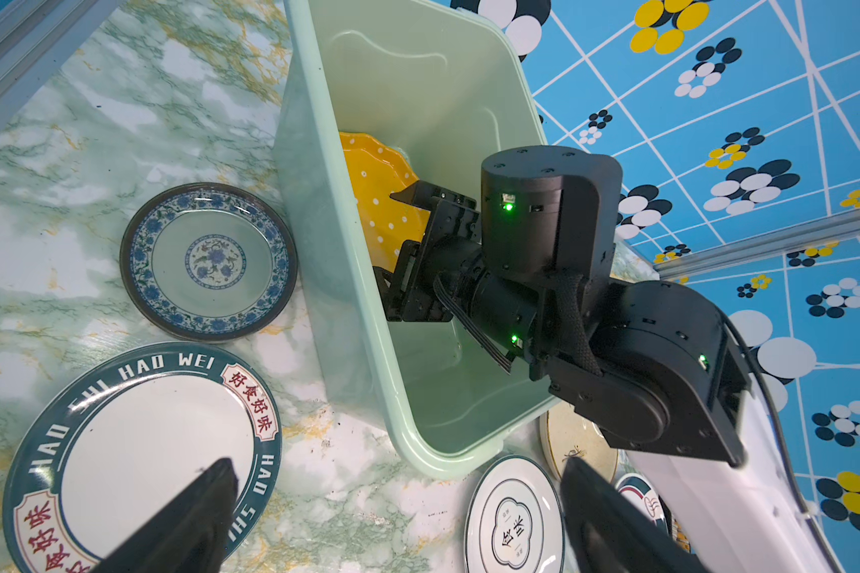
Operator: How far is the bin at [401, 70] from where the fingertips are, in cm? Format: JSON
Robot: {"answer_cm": 38.3}
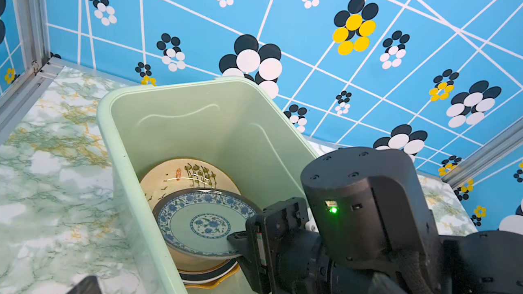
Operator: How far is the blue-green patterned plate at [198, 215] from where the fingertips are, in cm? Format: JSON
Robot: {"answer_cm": 30.2}
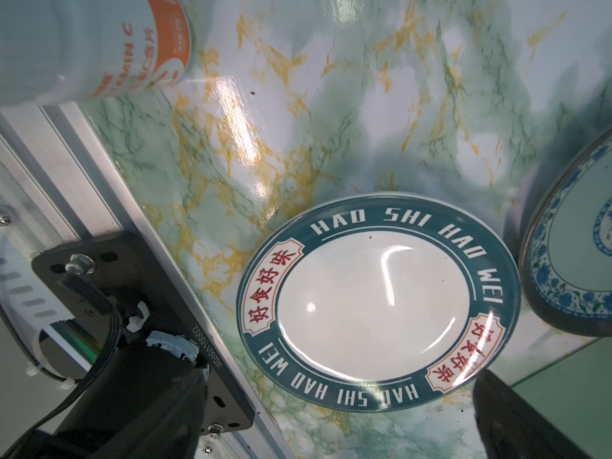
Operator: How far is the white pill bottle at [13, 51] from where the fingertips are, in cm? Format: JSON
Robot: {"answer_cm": 11.6}
